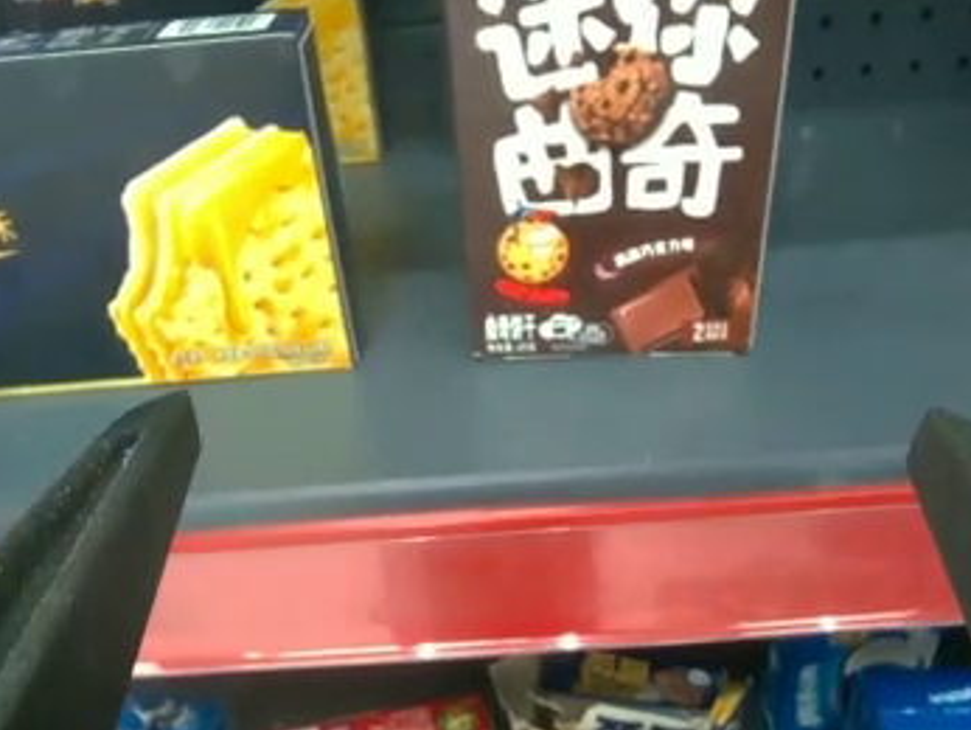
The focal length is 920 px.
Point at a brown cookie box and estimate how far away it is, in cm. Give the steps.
Location: (627, 153)
Edge pixels: (461, 164), (775, 164)
Span in pixels = 775 - 461 = 314 px
Real span: about 9.1 cm
Distance from the camera = focal length * real span / span in pixels = 920 * 9.1 / 314 = 26.7 cm
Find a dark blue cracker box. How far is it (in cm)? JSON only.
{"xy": [60, 209], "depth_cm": 26.9}
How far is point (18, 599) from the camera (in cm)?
9.1
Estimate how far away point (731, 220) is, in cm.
27.5
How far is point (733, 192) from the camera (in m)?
0.270
